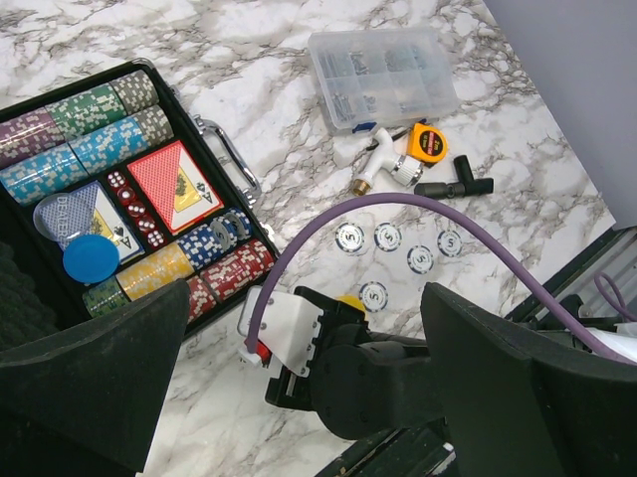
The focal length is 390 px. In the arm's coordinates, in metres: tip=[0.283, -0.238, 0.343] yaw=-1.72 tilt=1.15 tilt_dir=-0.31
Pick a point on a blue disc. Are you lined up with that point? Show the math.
Blue disc: at (92, 257)
Spot straight below the gripper: (251, 315)
Offset right in the picture ≈ -0.139 m
Offset up in the picture ≈ 0.065 m
Picture right, in the arm's axes = (cos(yaw), sin(yaw)) = (cos(-1.72), sin(-1.72)) = (-0.149, -0.989)
Picture up, in the arm's axes = (-sin(yaw), cos(yaw)) = (0.989, -0.149)
Move = offset right · picture right + offset up · picture up = -0.139 · (-0.149, -0.989) + 0.065 · (0.989, -0.149) = (0.085, 0.128) m
Target = tip + move = (0.283, -0.238) + (0.085, 0.128) = (0.368, -0.110) m
Distance to move = √(0.085² + 0.128²) = 0.154 m
Lined up (within 0.02 m)? 0.154 ≥ 0.02, so no
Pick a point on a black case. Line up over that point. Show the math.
Black case: at (38, 255)
Spot straight below the gripper: (251, 315)
Offset right in the picture ≈ -0.183 m
Offset up in the picture ≈ 0.062 m
Picture right, in the arm's axes = (cos(yaw), sin(yaw)) = (cos(-1.72), sin(-1.72)) = (-0.149, -0.989)
Picture up, in the arm's axes = (-sin(yaw), cos(yaw)) = (0.989, -0.149)
Move = offset right · picture right + offset up · picture up = -0.183 · (-0.149, -0.989) + 0.062 · (0.989, -0.149) = (0.089, 0.172) m
Target = tip + move = (0.283, -0.238) + (0.089, 0.172) = (0.372, -0.066) m
Distance to move = √(0.089² + 0.172²) = 0.194 m
Lined up before moving (within 0.02 m)? 0.194 ≥ 0.02, so no
